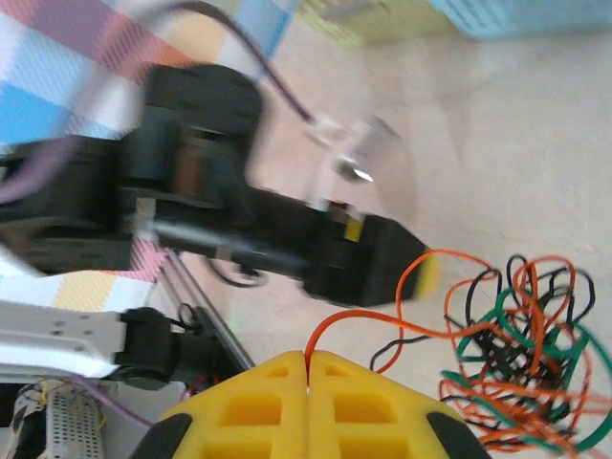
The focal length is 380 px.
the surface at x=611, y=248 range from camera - 0.240 m
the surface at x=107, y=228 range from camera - 0.214 m
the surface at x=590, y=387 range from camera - 0.227 m
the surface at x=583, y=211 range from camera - 0.257 m
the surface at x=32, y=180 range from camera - 0.207 m
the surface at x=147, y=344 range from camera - 0.436 m
